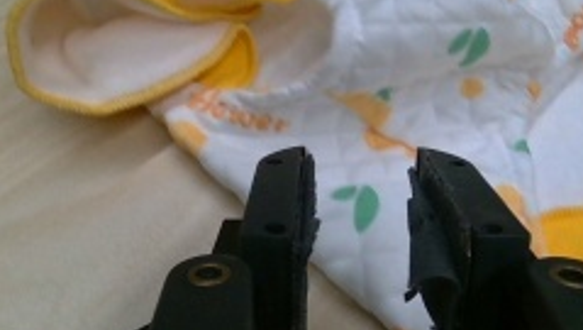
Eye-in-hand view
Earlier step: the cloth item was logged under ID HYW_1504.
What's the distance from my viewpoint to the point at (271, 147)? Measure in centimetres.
The camera sees the point at (271, 147) at a depth of 15.3 centimeters.
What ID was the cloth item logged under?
It was logged under ID HYW_1504.
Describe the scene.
A white quilted cloth item, possibly a garment, with yellow trim and a print of green leaves and orange shapes lies on a pale beige surface. Two black gripper fingers reach in from the bottom of the view, with the cloth beyond them. An opening edged in yellow is visible at the upper left.
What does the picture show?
A black two-fingered gripper is in front of a white quilted cloth item with yellow edging and a green and orange print.
